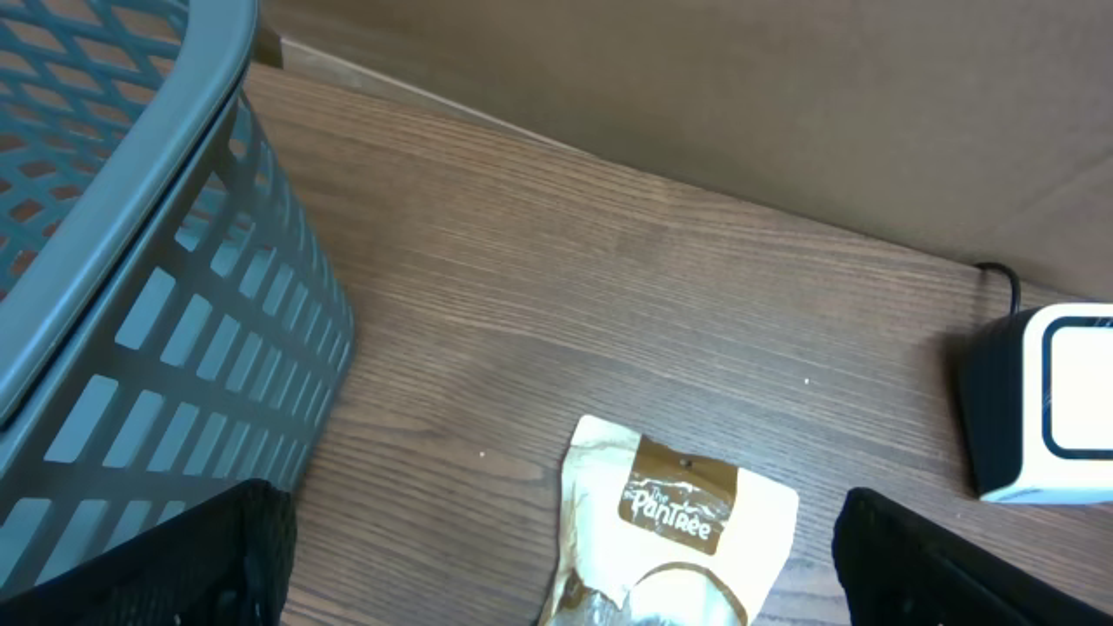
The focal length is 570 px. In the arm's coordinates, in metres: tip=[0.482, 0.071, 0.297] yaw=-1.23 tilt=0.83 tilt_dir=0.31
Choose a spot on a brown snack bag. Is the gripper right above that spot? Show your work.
Brown snack bag: pixel (679, 522)
Going straight down, the gripper lands at: (541, 532)
Offset right in the picture ≈ 0.086 m
Offset up in the picture ≈ 0.006 m
Picture right, in the arm's axes = (cos(yaw), sin(yaw)) = (cos(-1.23), sin(-1.23)) = (0.334, -0.942)
Picture up, in the arm's axes = (-sin(yaw), cos(yaw)) = (0.942, 0.334)
Move = offset right * picture right + offset up * picture up = 0.086 * (0.334, -0.942) + 0.006 * (0.942, 0.334) = (0.034, -0.079) m
New position = tip + move = (0.482, 0.071) + (0.034, -0.079) = (0.516, -0.008) m
Length of the move = sqrt(0.034^2 + (-0.079)^2) = 0.086 m
Lined up (within 0.02 m)? 0.086 >= 0.02, so no
